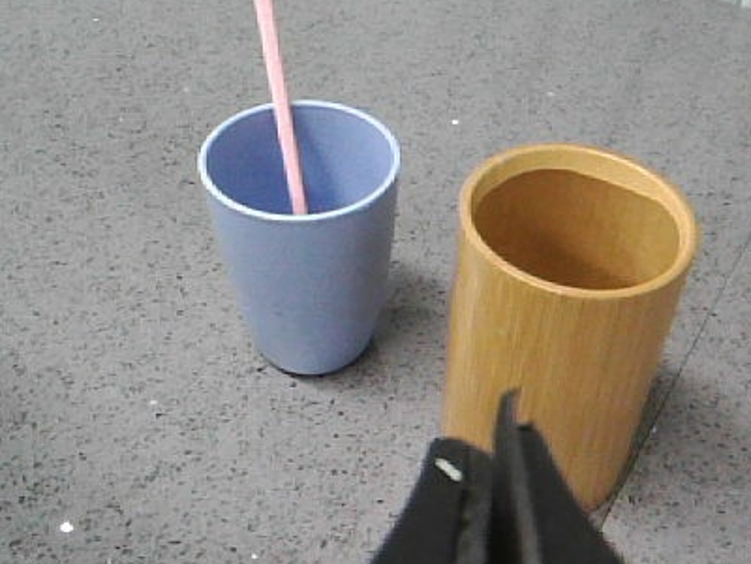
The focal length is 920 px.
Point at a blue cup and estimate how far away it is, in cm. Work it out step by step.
Pixel: (308, 273)
Edges: (216, 237), (391, 237)
Size in pixels = 391 - 216 = 175 px
Physical size ≈ 6.8 cm
Depth = focal length · physical size / size in pixels = 920 · 6.8 / 175 = 35.7 cm
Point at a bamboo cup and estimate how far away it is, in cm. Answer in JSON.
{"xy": [579, 241], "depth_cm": 36.6}
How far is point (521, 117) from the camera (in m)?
0.591
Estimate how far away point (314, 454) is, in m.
0.389
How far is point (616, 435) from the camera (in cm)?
34.2
